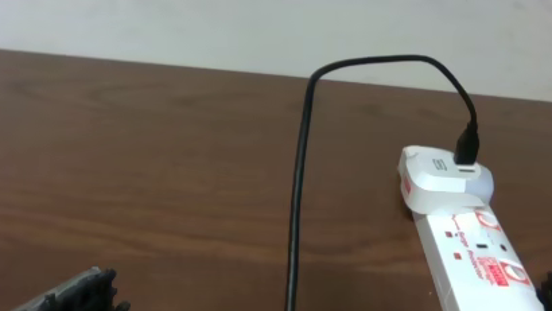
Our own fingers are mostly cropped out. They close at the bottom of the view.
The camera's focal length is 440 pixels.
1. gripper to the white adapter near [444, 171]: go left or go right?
Looks like right.
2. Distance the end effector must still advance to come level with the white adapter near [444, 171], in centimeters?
22.9 cm ahead.
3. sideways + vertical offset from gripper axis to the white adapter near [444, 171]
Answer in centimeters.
It's 9.5 cm to the right and 8.6 cm down.
